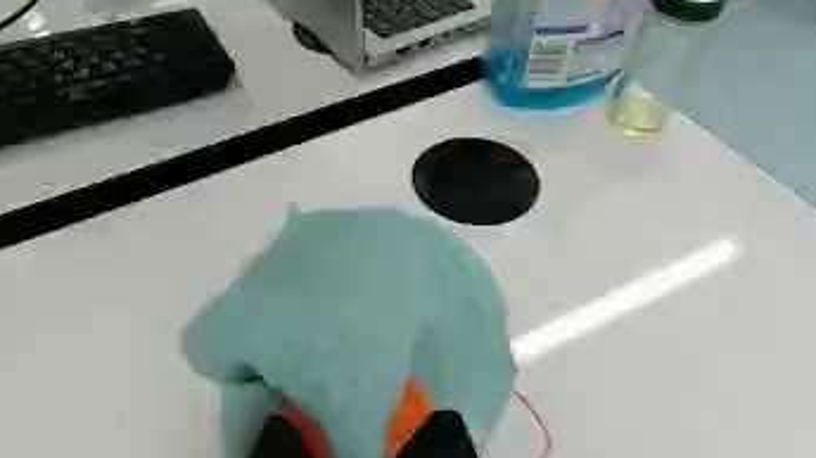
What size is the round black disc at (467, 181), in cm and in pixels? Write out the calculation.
True size ~ 8.8 cm
Opposite edges: (413, 181), (537, 181)
Apparent size = 537 - 413 = 124 px
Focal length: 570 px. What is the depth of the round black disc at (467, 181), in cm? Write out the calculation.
Depth = focal length * true size / apparent size = 570 * 8.8 / 124 = 40.5 cm
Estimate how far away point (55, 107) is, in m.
0.415
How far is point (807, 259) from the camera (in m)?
0.365
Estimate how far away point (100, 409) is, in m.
0.306
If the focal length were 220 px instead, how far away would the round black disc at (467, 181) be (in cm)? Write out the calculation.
Depth = focal length * true size / apparent size = 220 * 8.8 / 124 = 15.6 cm
